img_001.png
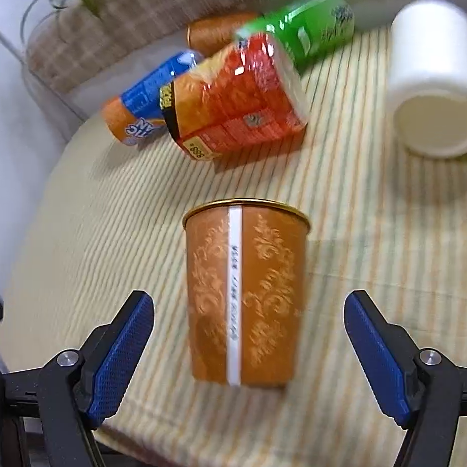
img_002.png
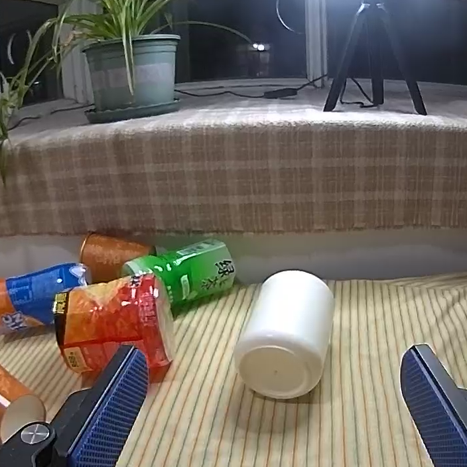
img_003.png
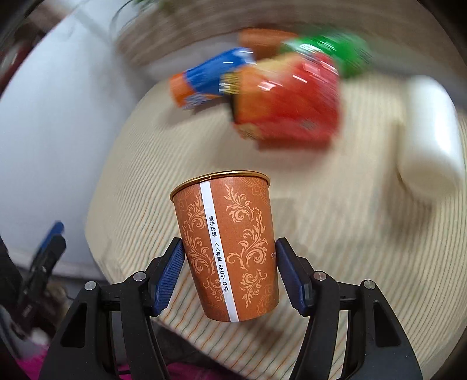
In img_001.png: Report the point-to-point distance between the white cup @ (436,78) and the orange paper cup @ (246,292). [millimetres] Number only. 144
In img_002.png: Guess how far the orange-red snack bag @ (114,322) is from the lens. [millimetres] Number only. 305
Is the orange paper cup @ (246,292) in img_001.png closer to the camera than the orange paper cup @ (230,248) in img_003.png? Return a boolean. False
